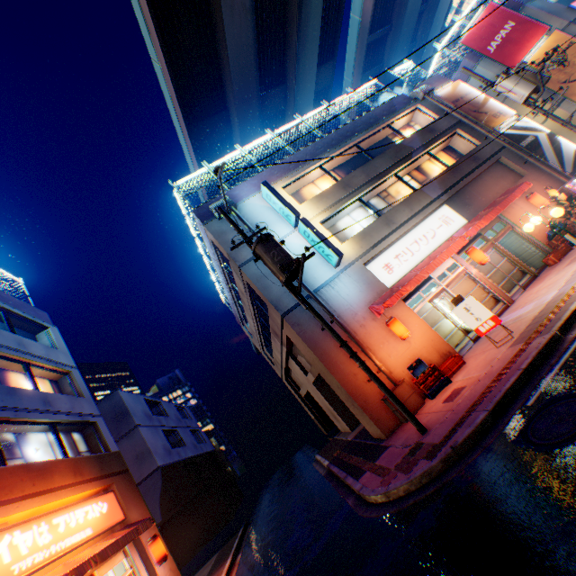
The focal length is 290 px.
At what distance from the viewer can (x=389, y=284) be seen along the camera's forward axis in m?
12.8

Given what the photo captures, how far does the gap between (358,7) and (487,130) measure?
2106cm

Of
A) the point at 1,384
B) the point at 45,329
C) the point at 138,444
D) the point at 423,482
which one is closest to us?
the point at 423,482

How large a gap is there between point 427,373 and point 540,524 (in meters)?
6.79

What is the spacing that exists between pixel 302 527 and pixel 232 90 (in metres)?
28.3

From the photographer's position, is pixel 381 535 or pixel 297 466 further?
pixel 297 466

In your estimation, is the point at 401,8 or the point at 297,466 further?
the point at 401,8

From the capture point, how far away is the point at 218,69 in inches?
909

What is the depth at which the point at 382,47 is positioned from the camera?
103 feet

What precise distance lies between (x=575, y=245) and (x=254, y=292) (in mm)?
12218

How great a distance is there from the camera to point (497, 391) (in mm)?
6531

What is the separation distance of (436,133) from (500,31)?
32.7ft

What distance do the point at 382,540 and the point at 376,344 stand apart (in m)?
6.59

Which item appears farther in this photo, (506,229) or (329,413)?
(329,413)

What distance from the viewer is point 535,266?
14.5m

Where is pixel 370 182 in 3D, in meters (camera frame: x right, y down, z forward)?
(4.34, -5.57, 15.18)

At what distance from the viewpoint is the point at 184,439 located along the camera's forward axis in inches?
1001

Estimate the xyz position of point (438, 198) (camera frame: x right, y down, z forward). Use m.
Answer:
(7.74, -4.60, 14.79)

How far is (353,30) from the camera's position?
96.9 feet

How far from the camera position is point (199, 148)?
27.0 metres

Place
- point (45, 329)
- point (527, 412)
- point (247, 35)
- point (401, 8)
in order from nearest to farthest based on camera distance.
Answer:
1. point (527, 412)
2. point (45, 329)
3. point (247, 35)
4. point (401, 8)

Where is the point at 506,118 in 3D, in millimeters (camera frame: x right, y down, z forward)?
(13238, -10290, 17469)

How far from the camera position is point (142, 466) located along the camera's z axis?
17.9 meters
